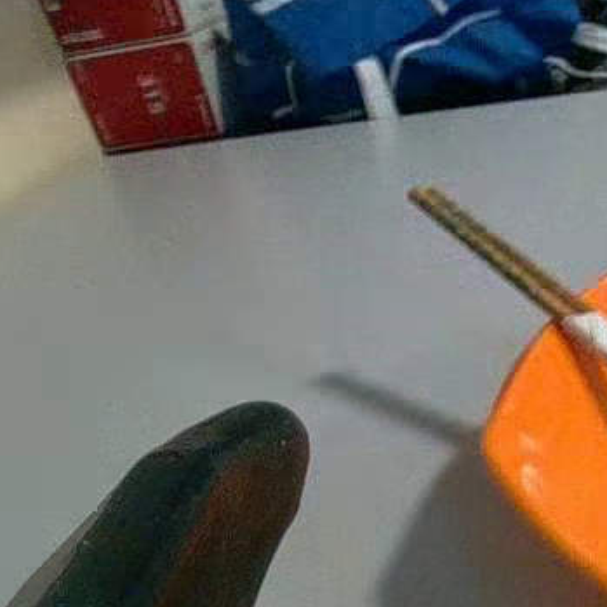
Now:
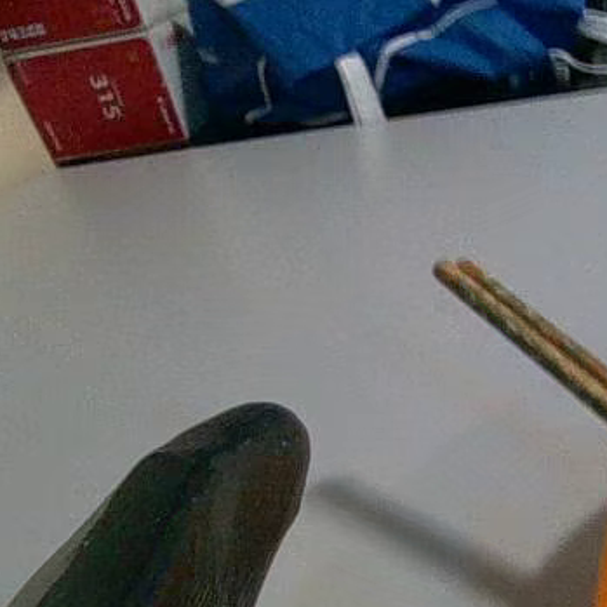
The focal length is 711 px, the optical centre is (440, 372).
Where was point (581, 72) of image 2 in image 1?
[577, 77]
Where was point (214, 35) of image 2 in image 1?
[248, 41]
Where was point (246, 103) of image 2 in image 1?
[274, 101]
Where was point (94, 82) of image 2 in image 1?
[141, 81]
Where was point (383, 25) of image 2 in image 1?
[397, 32]
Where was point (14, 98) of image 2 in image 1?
[71, 94]
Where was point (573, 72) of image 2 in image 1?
[569, 77]
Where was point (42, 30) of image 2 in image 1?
[99, 35]
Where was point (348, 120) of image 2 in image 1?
[364, 116]
